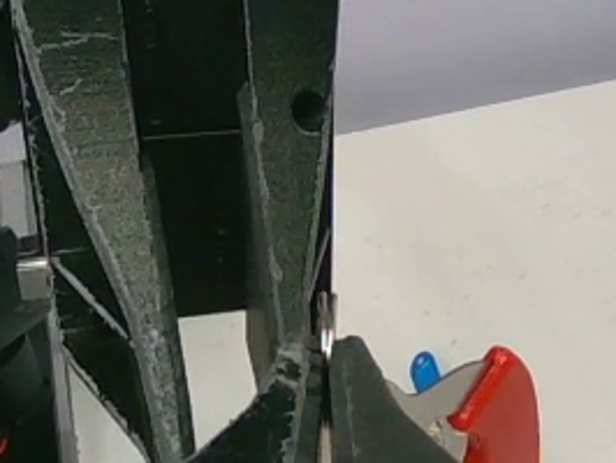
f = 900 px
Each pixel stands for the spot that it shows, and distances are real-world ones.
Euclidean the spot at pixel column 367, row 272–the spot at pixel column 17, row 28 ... 0.55m.
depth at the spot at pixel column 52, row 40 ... 0.18m.
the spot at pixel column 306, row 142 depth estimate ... 0.19m.
